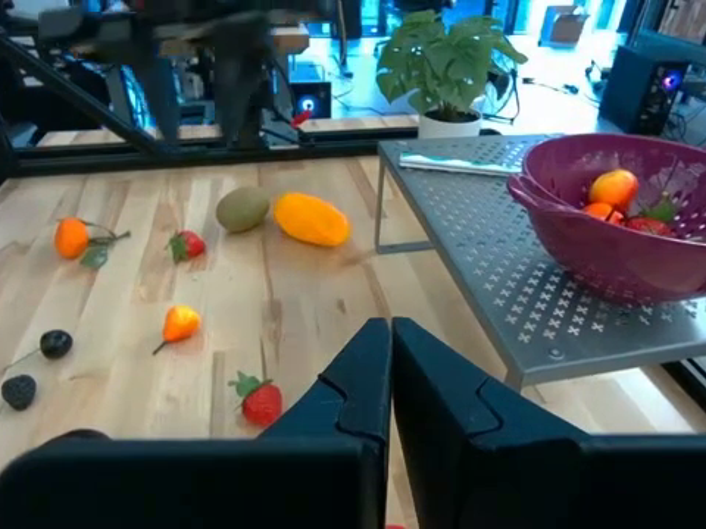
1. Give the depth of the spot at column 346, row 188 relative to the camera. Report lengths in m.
0.706 metres.
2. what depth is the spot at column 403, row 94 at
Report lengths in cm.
Its depth is about 67.5 centimetres.
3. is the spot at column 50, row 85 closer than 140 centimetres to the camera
yes
